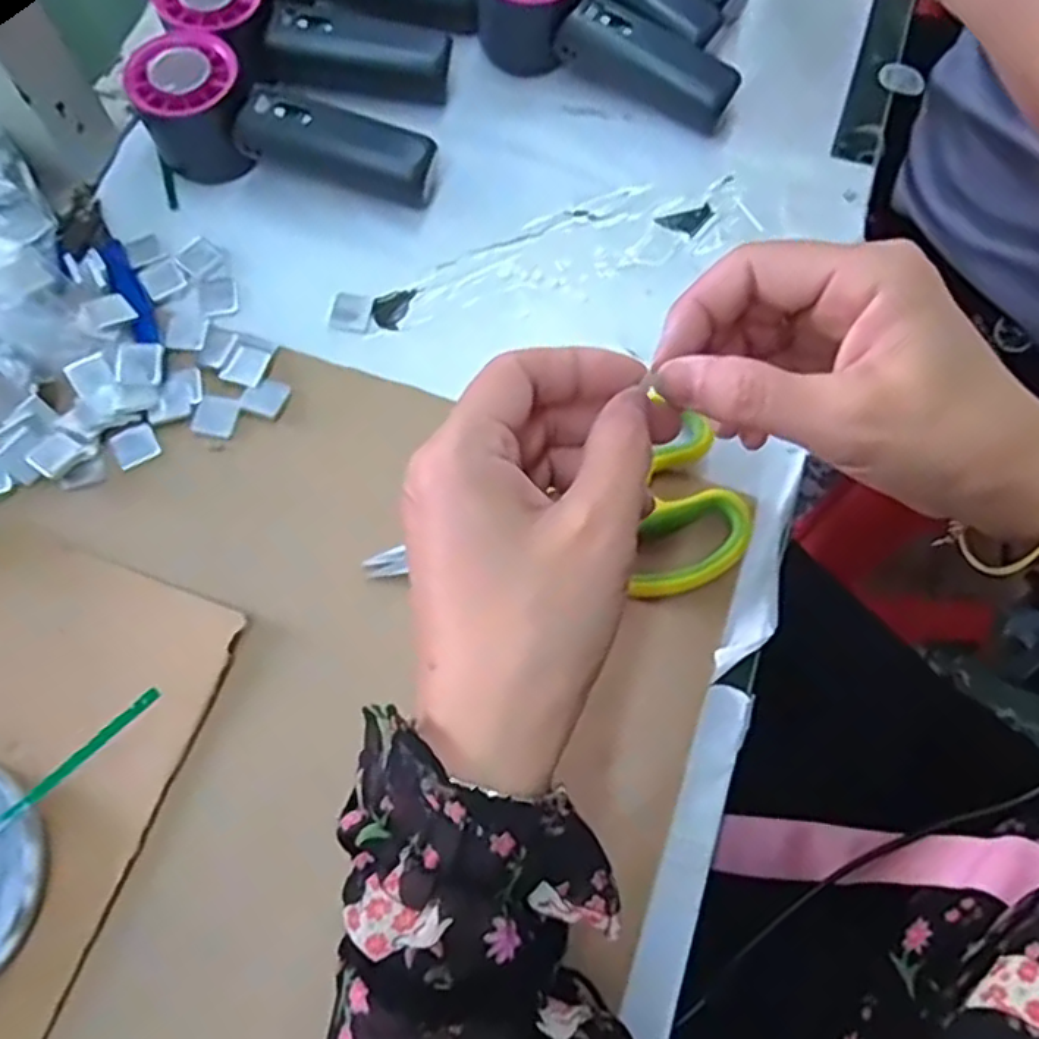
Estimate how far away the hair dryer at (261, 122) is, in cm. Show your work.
Endpoints: (127, 61), (425, 205)
Real size ≈ 17.8 cm
Apparent size = sqrt((425 - 127)^2 + (205 - 61)^2) = 331 px
Focal length ≈ 820 px
Depth = focal length * real size / apparent size = 820 * 17.8 / 331 = 44.1 cm
